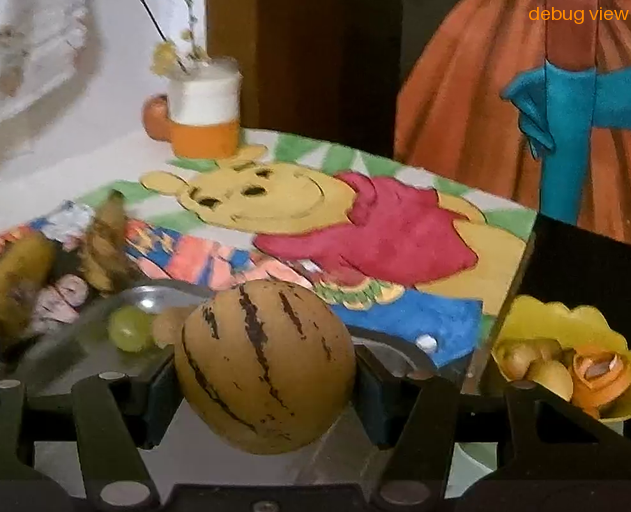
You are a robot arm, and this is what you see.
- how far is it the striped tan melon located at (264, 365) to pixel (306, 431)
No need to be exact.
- 2cm.
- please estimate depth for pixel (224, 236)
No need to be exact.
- 35cm.
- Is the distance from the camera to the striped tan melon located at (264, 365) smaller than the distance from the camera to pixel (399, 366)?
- Yes.
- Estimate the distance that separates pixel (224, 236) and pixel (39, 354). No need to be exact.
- 17cm.
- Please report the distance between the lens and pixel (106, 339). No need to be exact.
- 25cm.
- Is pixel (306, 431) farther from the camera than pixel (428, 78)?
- No.
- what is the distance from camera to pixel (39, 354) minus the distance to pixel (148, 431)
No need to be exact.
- 13cm.
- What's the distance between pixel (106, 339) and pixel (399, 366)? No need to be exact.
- 16cm.
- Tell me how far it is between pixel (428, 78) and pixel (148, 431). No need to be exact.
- 66cm.
